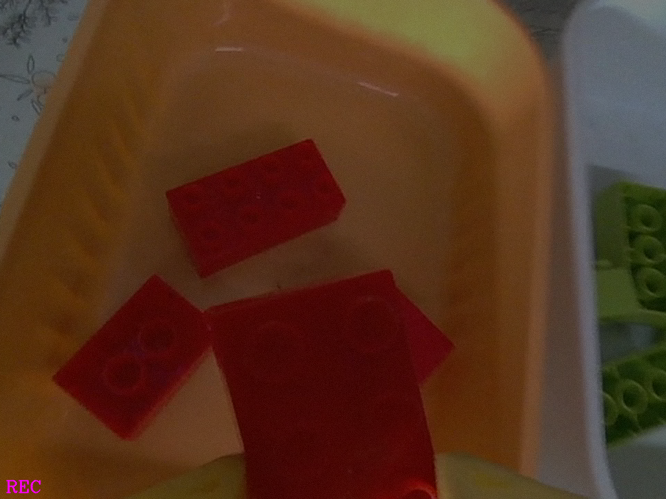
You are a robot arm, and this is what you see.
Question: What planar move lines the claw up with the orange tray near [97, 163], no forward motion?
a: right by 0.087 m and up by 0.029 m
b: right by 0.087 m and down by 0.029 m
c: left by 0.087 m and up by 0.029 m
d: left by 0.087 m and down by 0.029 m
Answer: c

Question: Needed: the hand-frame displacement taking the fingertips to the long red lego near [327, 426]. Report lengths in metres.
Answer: Left by 0.003 m, up by 0.014 m and back by 0.001 m.

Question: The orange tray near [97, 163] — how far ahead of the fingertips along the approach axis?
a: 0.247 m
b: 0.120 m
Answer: b

